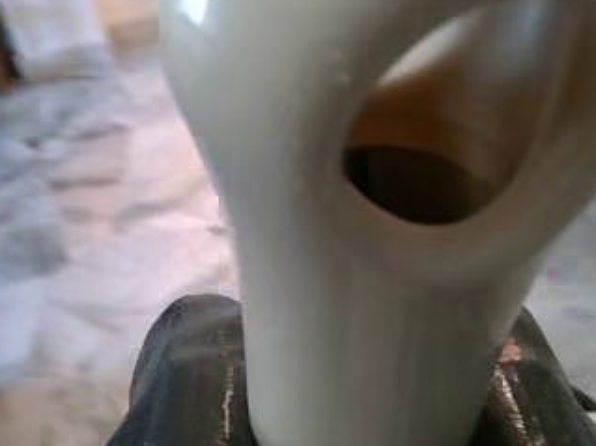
Estimate depth: the surface at (426, 394). A rough figure will do.
=> 6 cm.
How far is it from the surface at (466, 415) over to the surface at (368, 55)? A rough figure will do.
=> 3 cm.
How far apart, point to point, are the surface at (346, 75) and the surface at (542, 250)? A rough figure will do.
=> 2 cm.
I want to know how far the surface at (481, 23) is from the camera. A rough figure will do.
=> 6 cm.
What distance separates the surface at (426, 394) from the surface at (481, 23)? A rough figure will do.
=> 3 cm.
